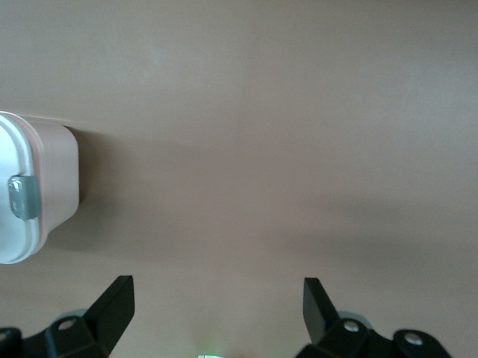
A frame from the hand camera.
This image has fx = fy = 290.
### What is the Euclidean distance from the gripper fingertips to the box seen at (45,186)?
41.7 centimeters

